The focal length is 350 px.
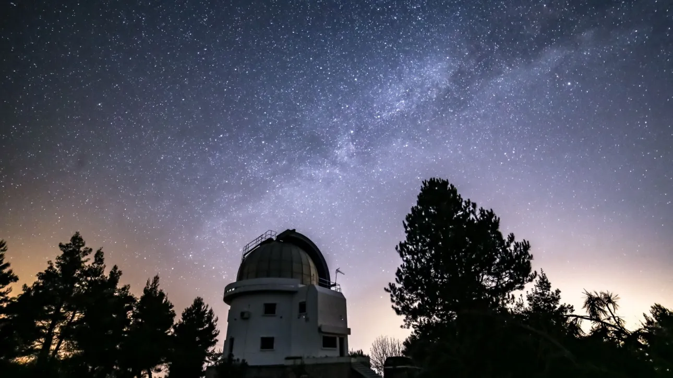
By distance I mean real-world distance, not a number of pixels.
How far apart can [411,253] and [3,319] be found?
81.9 feet

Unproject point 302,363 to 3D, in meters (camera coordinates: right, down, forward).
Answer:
(-2.01, 10.43, 20.73)

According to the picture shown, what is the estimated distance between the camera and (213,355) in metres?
24.8

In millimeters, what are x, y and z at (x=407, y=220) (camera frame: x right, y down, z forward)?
(3677, 1628, 18016)

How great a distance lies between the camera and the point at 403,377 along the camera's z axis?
1995 cm

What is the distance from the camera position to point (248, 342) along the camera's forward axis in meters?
23.9

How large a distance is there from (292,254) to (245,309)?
554 cm

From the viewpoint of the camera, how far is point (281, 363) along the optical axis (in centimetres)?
2302

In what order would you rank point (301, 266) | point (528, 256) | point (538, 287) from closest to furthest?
1. point (528, 256)
2. point (538, 287)
3. point (301, 266)

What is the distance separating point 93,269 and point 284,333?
15.7 meters

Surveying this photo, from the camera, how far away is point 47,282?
80.4 feet

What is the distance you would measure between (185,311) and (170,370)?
14.8 feet

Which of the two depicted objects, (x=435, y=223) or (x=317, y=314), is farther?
(x=317, y=314)

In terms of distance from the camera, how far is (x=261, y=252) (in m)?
29.0

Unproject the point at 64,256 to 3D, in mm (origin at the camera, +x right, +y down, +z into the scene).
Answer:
(-20260, 5021, 25844)

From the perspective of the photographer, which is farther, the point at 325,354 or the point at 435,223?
the point at 325,354

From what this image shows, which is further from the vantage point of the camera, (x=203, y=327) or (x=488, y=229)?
(x=203, y=327)

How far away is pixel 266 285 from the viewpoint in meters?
25.2

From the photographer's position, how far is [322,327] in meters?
24.2

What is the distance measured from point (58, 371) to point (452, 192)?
15918 mm

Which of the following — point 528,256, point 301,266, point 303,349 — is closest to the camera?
point 528,256

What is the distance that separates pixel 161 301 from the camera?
2428cm

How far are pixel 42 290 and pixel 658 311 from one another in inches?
1215
